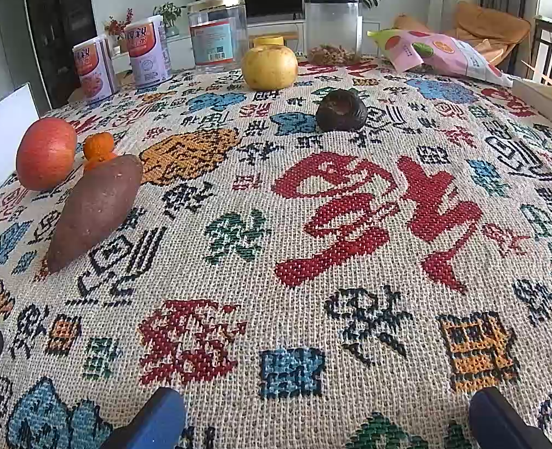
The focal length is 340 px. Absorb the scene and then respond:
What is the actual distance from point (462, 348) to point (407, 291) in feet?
0.111

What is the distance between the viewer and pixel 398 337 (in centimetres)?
11.5

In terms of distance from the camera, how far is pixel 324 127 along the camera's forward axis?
0.840ft

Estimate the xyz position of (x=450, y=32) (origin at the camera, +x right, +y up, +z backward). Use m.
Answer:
(1.056, 1.344, -1.765)

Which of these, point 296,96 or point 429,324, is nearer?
point 429,324

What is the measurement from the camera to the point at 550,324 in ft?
0.345

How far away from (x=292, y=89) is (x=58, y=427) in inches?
14.35

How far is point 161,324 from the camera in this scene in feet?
0.437

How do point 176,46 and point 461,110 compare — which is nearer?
point 461,110

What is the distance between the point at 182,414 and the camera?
0.317ft

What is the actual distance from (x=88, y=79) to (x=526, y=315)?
0.640 meters

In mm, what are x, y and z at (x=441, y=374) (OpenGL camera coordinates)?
(58, -51, -100)

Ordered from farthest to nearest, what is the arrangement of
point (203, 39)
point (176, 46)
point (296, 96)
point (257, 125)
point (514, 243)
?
1. point (176, 46)
2. point (203, 39)
3. point (296, 96)
4. point (257, 125)
5. point (514, 243)

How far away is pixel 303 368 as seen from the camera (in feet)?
0.365

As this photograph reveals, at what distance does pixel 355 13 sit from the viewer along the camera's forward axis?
409 millimetres

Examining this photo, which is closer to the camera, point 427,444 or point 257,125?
point 427,444

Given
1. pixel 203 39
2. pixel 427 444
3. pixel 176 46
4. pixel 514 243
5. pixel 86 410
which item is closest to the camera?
pixel 427 444

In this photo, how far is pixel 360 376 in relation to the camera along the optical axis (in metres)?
0.105

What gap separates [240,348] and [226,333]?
10 millimetres

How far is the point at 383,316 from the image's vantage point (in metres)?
0.123

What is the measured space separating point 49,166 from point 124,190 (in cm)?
12.5

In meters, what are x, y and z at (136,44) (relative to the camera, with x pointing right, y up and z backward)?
(-0.221, 0.286, -0.440)
